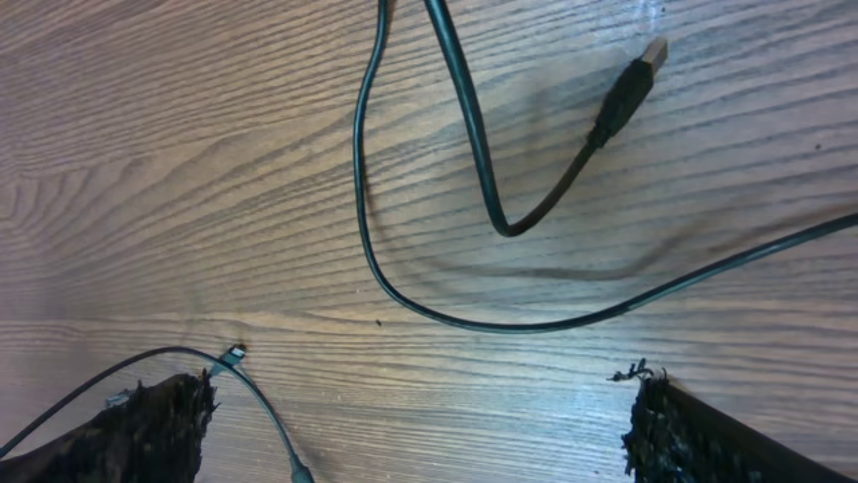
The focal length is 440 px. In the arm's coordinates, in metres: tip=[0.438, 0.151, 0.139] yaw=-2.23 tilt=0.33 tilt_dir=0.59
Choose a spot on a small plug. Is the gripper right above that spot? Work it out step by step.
Small plug: pixel (633, 86)
Going straight down, the gripper lands at: (512, 224)
Error right in the picture ≈ 0.046 m
Error up in the picture ≈ 0.066 m
Picture right, in the arm's axes = (cos(yaw), sin(yaw)) = (cos(-2.23), sin(-2.23)) = (-0.612, -0.790)
Picture up, in the arm's axes = (-sin(yaw), cos(yaw)) = (0.790, -0.612)
Move = error right × picture right + error up × picture up = 0.046 × (-0.612, -0.790) + 0.066 × (0.790, -0.612) = (0.024, -0.077) m
New position = tip + move = (0.438, 0.151) + (0.024, -0.077) = (0.462, 0.074) m
Length of the move = √(0.024² + (-0.077)²) = 0.081 m
Lined up (within 0.02 m)? 0.081 ≥ 0.02, so no
